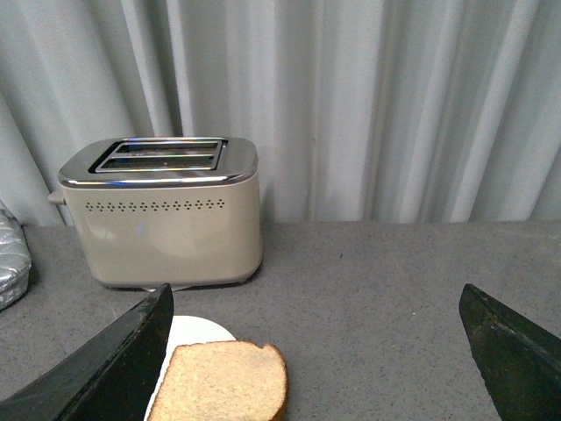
### How much distance separates the camera from the toaster at (x=164, y=208)? Roughly is fine.
approx. 43 centimetres

### If the gripper were to line up with the toaster at (x=164, y=208), would it shift left or right?
left

